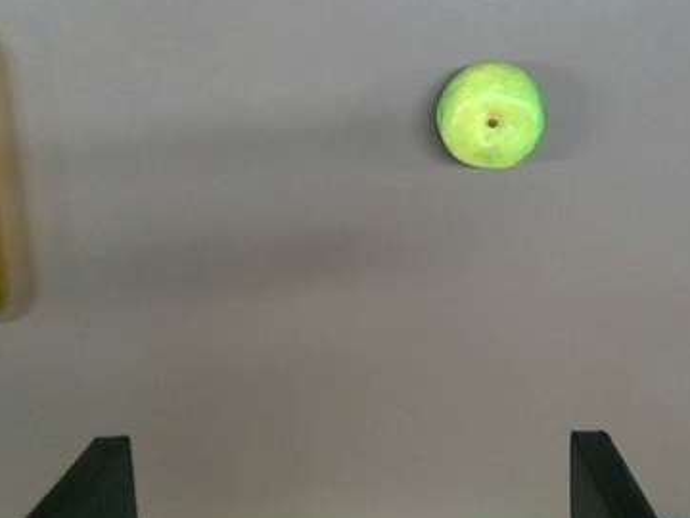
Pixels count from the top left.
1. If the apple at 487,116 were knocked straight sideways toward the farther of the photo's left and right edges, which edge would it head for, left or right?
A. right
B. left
B
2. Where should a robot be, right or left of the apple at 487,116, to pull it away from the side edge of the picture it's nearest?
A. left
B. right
A
